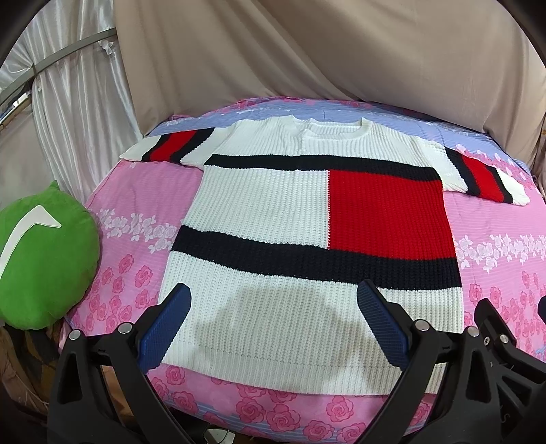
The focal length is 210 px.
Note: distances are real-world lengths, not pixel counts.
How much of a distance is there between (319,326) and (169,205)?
334 mm

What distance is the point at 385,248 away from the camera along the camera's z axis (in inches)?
10.12

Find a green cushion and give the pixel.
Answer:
(44, 260)

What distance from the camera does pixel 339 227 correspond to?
0.29 metres

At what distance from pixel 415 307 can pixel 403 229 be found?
0.390 ft

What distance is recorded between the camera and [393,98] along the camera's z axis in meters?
0.49

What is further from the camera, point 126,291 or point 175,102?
point 175,102

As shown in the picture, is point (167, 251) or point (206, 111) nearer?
point (167, 251)

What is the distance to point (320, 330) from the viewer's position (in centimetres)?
20.9

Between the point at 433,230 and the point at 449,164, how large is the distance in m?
0.23

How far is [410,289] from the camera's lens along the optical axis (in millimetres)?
217

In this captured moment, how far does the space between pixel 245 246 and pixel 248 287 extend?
5.8cm

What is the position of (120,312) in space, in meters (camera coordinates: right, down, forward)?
(-0.237, 0.140, 0.245)

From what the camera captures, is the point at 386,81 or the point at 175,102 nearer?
the point at 386,81

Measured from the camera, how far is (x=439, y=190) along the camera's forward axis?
0.966 feet

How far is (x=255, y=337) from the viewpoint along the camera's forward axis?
0.695ft

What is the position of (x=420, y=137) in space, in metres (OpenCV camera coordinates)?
(0.392, -0.227, 0.425)

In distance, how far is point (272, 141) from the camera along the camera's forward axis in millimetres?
433

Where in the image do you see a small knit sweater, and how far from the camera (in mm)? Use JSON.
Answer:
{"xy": [273, 205], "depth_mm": 322}
